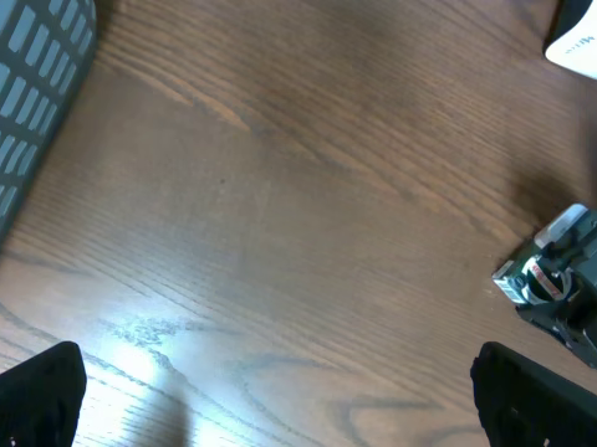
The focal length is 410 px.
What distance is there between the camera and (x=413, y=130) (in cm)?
41.7

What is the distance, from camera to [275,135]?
1.287 ft

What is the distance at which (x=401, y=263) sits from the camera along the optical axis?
412mm

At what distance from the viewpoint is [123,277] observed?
0.366m

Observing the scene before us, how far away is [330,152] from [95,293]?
26.0 centimetres

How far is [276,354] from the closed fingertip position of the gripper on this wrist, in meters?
0.310

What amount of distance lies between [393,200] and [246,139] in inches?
6.22

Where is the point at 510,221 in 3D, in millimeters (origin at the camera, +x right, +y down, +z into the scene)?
(221, -2, 434)

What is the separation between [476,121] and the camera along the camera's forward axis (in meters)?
0.429

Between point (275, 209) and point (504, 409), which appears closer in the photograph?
point (504, 409)

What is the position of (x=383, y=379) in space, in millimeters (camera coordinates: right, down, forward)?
(84, 156, 408)

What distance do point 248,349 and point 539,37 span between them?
0.446 metres

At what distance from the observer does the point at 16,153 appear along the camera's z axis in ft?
0.937

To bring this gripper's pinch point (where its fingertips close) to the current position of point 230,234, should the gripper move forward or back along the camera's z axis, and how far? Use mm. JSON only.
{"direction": "forward", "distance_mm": 288}

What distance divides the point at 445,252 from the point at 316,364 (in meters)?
0.173

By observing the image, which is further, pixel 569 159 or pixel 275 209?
pixel 569 159

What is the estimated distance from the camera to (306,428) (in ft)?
1.292

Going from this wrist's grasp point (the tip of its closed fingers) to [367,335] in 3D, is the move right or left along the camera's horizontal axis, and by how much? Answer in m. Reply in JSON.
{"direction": "right", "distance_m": 0.074}

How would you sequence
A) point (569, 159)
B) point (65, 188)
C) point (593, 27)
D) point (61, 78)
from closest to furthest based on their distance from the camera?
point (61, 78) < point (65, 188) < point (593, 27) < point (569, 159)

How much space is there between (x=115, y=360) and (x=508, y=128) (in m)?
0.457

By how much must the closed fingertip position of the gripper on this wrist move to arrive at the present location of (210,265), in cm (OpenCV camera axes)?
(-7.7, 0.6, 28.5)

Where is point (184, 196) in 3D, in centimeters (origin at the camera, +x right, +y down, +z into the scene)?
(-10.8, -2.5, 37.6)

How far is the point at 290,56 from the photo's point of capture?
0.396m

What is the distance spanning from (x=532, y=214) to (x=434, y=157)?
12.4cm

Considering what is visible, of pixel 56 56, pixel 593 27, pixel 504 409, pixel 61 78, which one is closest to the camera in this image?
pixel 504 409

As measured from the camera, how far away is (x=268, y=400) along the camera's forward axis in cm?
38.8

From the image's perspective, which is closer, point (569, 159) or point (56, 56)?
point (56, 56)
